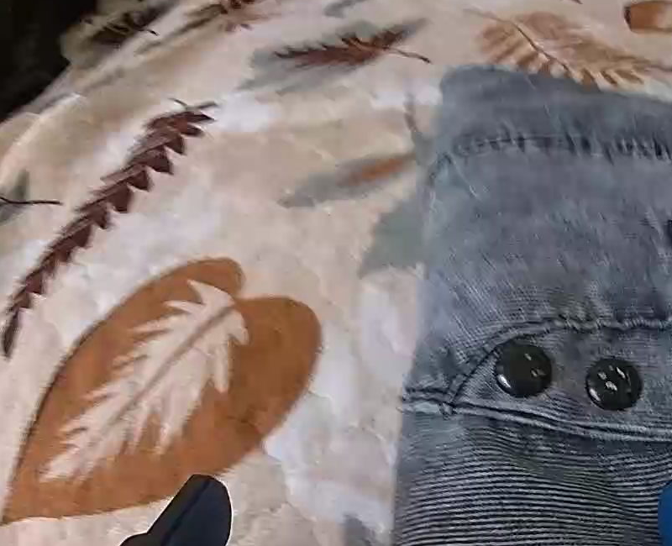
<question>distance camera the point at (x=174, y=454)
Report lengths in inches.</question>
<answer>around 6.8 in</answer>
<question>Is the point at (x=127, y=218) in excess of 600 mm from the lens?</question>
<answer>no</answer>
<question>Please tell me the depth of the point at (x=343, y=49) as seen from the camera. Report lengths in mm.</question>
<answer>around 391 mm</answer>
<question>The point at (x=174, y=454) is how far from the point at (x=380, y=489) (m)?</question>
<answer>around 0.076 m</answer>
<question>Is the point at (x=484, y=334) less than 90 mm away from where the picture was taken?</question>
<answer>no</answer>
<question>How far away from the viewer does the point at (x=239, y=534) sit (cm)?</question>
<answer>around 14.7 cm</answer>
